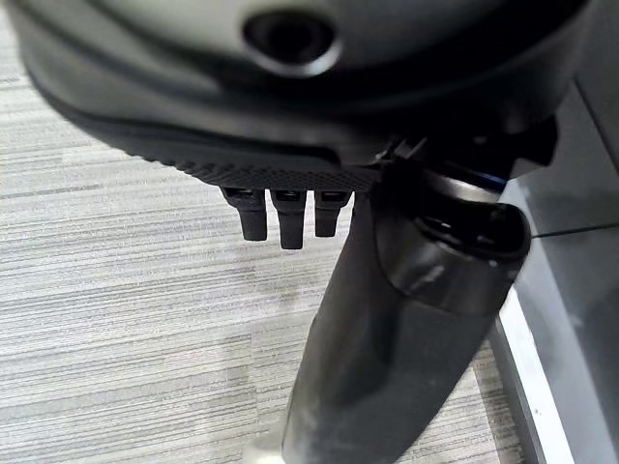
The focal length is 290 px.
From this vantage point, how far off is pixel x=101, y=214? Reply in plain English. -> From the viewpoint of this photo, pixel x=101, y=214 is 23.6in away.
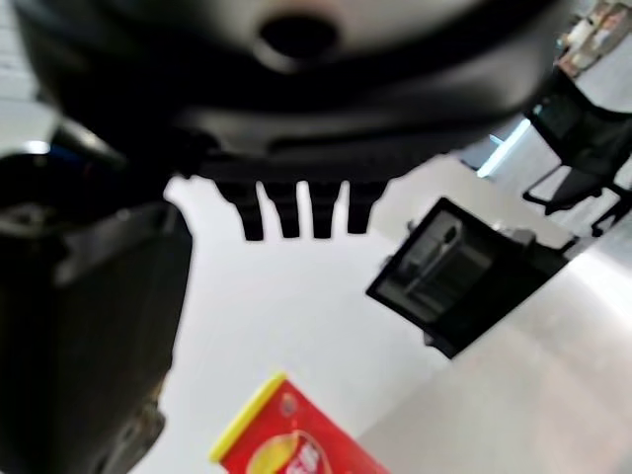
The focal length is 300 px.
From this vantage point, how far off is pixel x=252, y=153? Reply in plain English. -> From the viewpoint of this photo, pixel x=252, y=153 is 2.5in away.
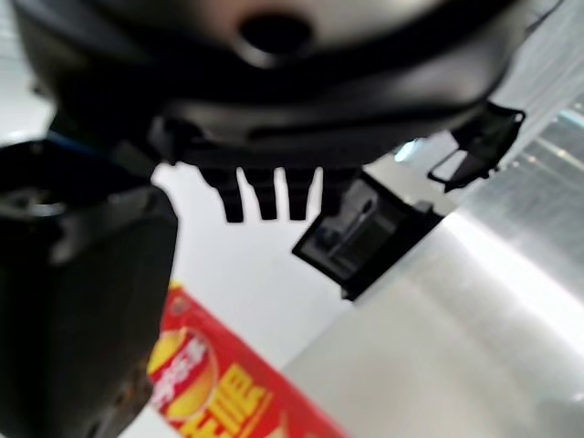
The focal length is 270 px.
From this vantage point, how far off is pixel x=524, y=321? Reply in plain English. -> From the viewpoint of this photo, pixel x=524, y=321 is 6.9in away.
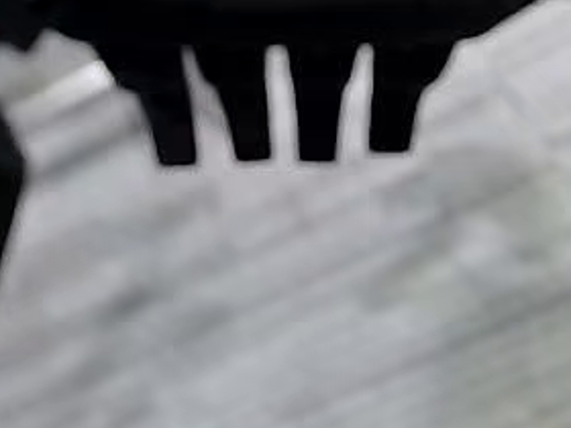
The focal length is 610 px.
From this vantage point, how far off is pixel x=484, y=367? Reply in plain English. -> From the viewpoint of this photo, pixel x=484, y=367 is 24.2in away.
